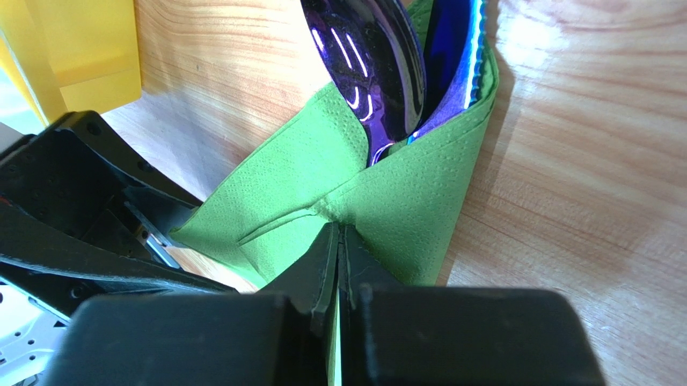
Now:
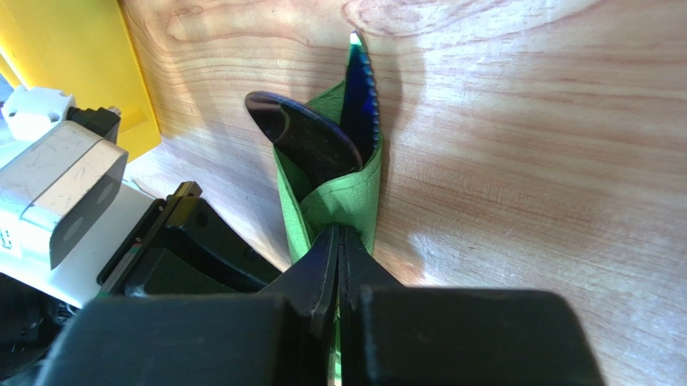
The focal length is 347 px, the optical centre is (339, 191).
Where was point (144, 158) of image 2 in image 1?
[112, 114]
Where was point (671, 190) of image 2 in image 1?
out of view
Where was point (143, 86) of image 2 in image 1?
[132, 26]
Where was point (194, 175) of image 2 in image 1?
[175, 142]
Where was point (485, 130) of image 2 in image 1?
[652, 161]
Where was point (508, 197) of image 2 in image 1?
[645, 244]
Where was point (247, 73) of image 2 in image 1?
[297, 33]
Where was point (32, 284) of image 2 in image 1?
out of view
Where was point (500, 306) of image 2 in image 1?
on the gripper
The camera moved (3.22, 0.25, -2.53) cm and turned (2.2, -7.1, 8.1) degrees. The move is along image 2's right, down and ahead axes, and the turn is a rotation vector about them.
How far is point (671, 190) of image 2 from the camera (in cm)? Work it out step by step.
In image 1: out of view, so can't triangulate
Depth by eye ≈ 6.5 cm
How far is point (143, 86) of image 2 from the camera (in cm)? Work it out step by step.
In image 1: (132, 26)
Lens distortion: small
Without the rotation = (132, 26) rotated by (-2.2, 7.1, -8.1) degrees = (171, 77)
Parallax in x = 171 − 143 = 28 px
Pixels from centre = 171 − 339 = -168 px
Depth = (focal length × move right − pixels from centre × move ahead) / parallax = (347 × 3.22 − (-168) × (-2.53)) / 28 = (1117.34 − 425.04) / 28 = 692.3 / 28 = 24.7 cm
